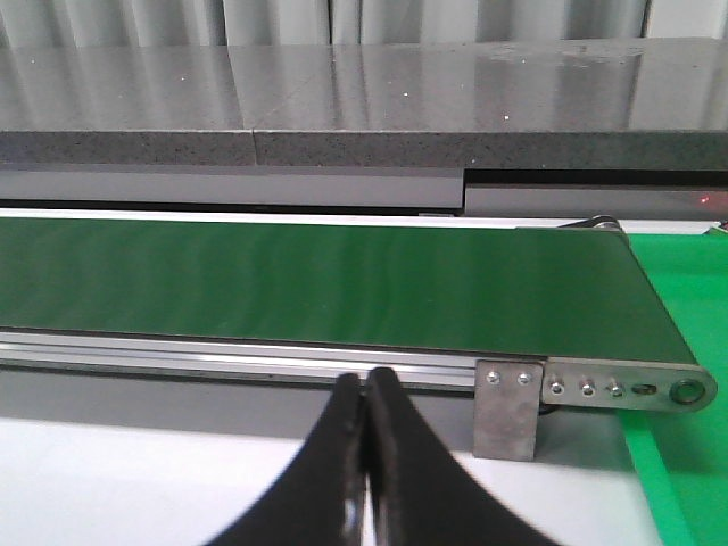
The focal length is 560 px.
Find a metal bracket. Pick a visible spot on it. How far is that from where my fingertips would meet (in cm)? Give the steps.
Where the fingertips would meet: at (374, 413), depth ≈ 11.7 cm
Metal bracket: at (506, 386), depth ≈ 29.0 cm
Forward = object depth - fingertip depth = 29.0 - 11.7 = 17.3 cm
Right of the fingertips ≈ 7.3 cm
Down from the fingertips ≈ 3.3 cm
Straight-line distance = sqrt(forward^2 + right^2 + down^2) = sqrt(17.3^2 + 7.3^2 + 3.3^2) = 19.1 cm
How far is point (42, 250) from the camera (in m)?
0.409
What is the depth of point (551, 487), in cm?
29.9
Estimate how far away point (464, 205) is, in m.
0.608
